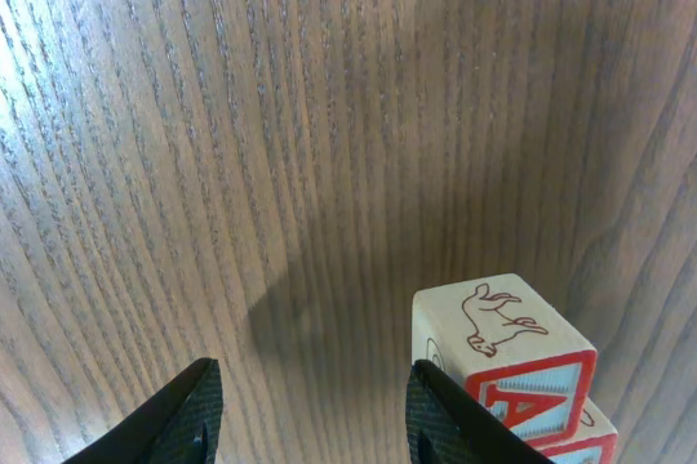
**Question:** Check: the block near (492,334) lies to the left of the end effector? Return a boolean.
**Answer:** false

